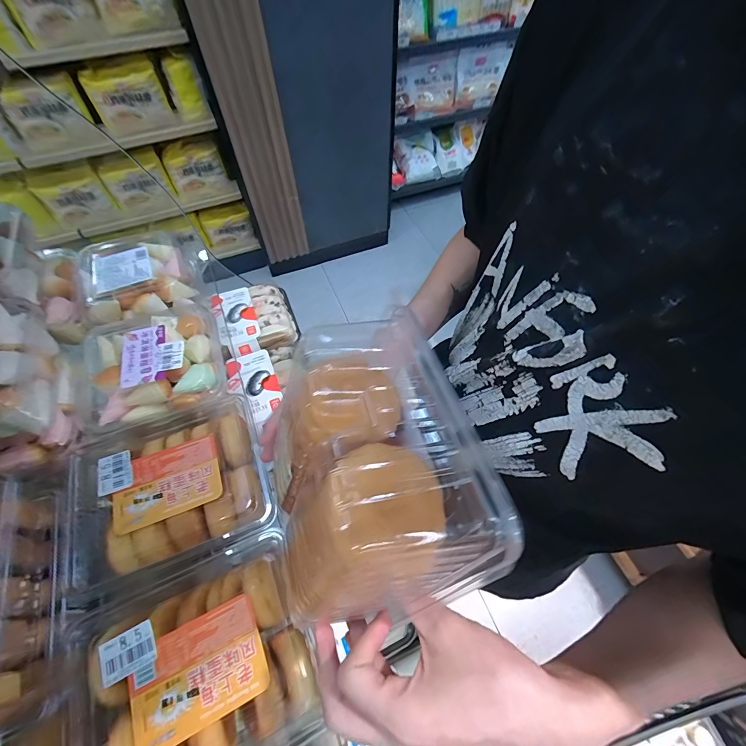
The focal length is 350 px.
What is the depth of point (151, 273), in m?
0.461
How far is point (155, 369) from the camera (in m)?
0.399
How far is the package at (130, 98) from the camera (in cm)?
102.6
